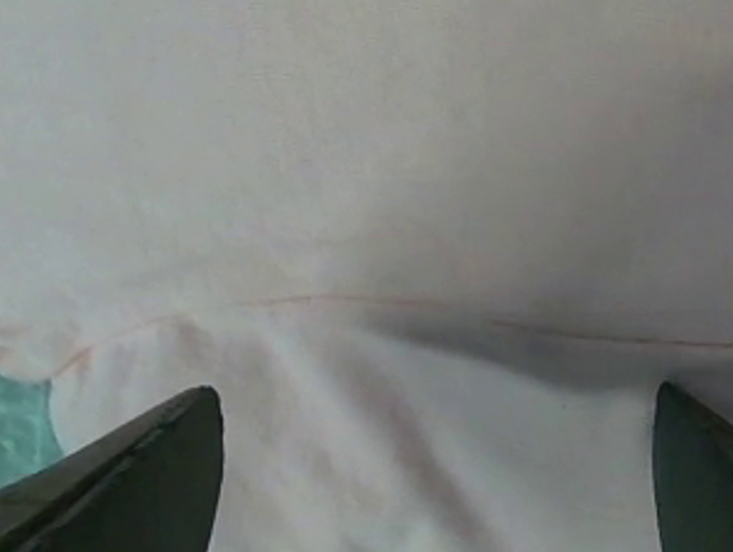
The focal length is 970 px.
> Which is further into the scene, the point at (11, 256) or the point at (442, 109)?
The point at (11, 256).
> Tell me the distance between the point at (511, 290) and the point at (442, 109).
3.0 centimeters.
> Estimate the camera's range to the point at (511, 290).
15.1 centimeters.
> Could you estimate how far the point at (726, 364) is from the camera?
13.6 centimeters.
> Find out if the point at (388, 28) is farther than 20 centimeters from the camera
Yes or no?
No.
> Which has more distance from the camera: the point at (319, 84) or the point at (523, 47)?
The point at (319, 84).
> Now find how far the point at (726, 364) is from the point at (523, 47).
5.4 centimeters.
